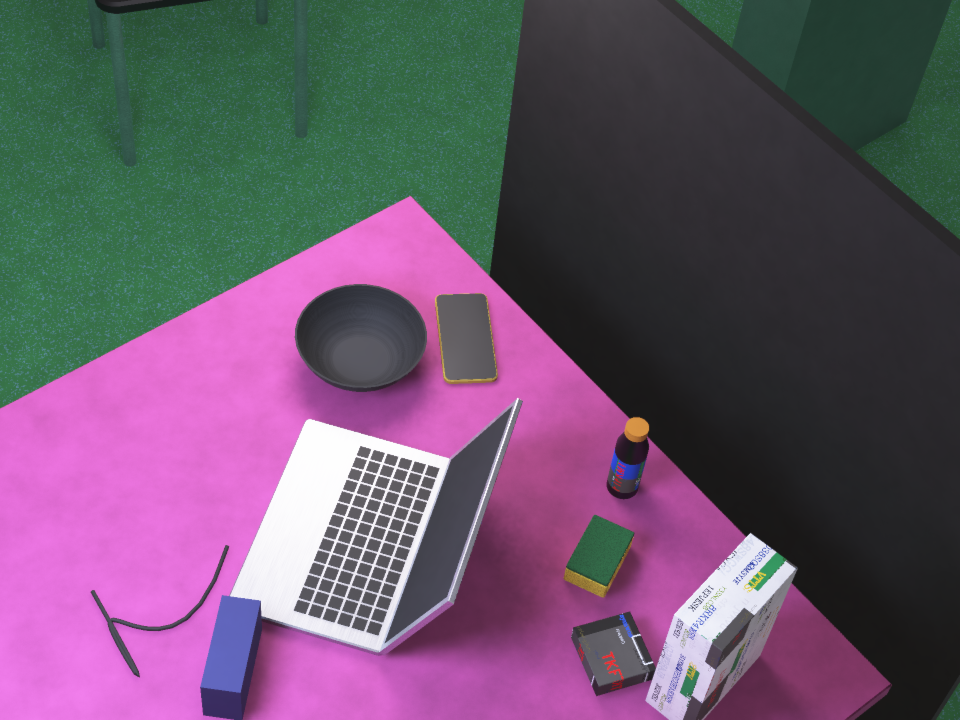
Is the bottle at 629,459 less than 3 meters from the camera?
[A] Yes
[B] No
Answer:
[A] Yes
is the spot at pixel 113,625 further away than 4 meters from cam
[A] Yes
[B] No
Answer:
[B] No
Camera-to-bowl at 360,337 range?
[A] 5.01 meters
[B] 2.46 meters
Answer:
[B] 2.46 meters
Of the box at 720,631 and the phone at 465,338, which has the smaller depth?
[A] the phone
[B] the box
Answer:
[B] the box
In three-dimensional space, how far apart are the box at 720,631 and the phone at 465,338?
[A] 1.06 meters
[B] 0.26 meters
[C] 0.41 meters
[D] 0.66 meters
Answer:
[D] 0.66 meters
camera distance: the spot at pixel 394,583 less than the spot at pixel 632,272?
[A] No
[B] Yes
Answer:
[B] Yes
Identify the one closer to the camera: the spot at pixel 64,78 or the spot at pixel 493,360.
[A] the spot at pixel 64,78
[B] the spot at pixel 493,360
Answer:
[B] the spot at pixel 493,360
